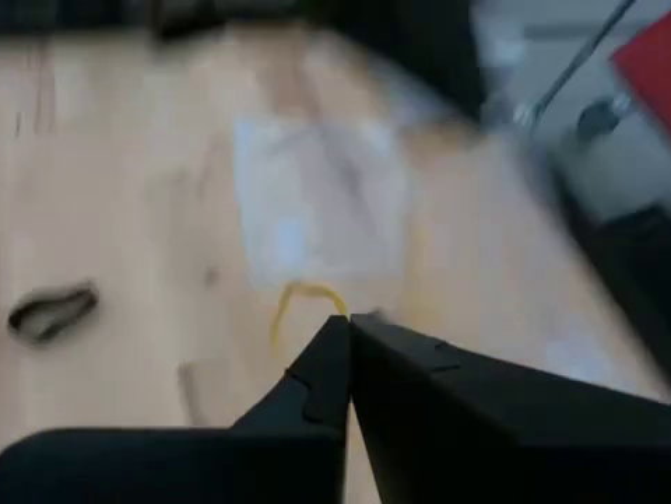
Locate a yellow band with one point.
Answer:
(308, 293)

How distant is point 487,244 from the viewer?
0.407 meters

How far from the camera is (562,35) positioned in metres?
2.033

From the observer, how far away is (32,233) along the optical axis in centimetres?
31.0

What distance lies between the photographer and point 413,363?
2.89 inches

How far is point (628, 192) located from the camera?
1608mm

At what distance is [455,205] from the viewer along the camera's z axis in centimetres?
42.0

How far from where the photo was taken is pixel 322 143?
0.418 meters

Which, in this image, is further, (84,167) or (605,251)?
(605,251)

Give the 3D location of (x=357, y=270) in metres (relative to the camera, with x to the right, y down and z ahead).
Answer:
(0.016, 0.015, 0.361)

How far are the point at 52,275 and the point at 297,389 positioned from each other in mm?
298

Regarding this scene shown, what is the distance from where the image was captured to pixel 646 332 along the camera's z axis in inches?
15.30

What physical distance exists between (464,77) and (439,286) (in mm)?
235

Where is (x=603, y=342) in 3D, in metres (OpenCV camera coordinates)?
(0.218, 0.074, 0.385)

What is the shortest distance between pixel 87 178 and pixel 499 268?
0.346 metres

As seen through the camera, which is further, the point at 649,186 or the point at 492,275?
the point at 649,186

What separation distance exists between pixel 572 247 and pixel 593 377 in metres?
0.121

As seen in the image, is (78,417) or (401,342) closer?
(401,342)
